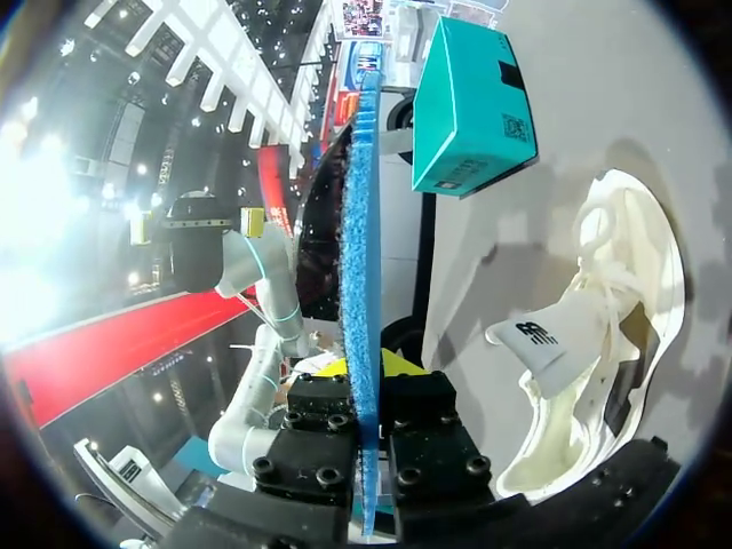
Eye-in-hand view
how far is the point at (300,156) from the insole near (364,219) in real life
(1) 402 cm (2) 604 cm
(2) 604 cm
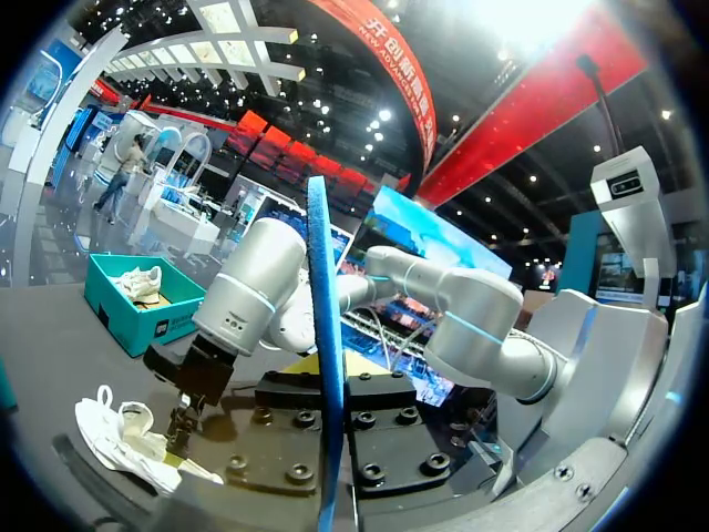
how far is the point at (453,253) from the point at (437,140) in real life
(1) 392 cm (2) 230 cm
(1) 392 cm
